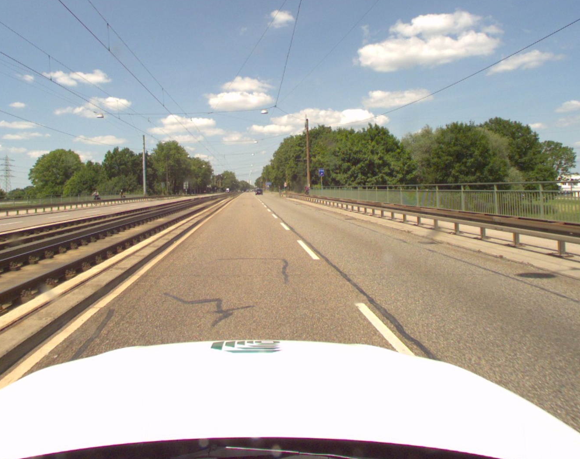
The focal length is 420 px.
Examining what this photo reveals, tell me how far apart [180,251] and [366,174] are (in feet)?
145

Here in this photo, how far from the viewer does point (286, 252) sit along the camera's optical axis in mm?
9518

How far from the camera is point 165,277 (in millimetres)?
7061

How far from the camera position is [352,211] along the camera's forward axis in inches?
933

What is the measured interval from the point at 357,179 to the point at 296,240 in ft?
135

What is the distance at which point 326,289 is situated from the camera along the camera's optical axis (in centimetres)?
632

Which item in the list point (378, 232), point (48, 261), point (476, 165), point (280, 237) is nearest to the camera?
point (48, 261)

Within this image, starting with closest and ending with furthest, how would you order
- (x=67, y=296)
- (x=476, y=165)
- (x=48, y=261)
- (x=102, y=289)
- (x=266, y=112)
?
(x=67, y=296)
(x=102, y=289)
(x=48, y=261)
(x=266, y=112)
(x=476, y=165)

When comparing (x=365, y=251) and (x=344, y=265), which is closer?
(x=344, y=265)

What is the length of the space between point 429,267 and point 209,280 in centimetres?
396

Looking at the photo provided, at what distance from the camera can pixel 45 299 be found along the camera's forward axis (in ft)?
17.0

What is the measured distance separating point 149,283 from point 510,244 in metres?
8.03

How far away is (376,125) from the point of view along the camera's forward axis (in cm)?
5826

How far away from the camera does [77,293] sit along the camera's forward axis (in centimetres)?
549

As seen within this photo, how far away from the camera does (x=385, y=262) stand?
27.6 feet

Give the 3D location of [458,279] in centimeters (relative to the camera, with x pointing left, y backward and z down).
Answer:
(-258, -710, 73)

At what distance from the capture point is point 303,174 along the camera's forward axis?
73.5 m

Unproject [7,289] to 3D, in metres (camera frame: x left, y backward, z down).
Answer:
(4.49, -6.36, 0.96)

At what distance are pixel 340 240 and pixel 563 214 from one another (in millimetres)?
6772

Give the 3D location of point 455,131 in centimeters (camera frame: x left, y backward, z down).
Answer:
(-2614, -7039, -1572)

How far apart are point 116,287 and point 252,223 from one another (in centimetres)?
1126

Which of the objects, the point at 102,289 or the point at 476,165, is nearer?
the point at 102,289

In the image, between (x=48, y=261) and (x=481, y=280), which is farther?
(x=48, y=261)
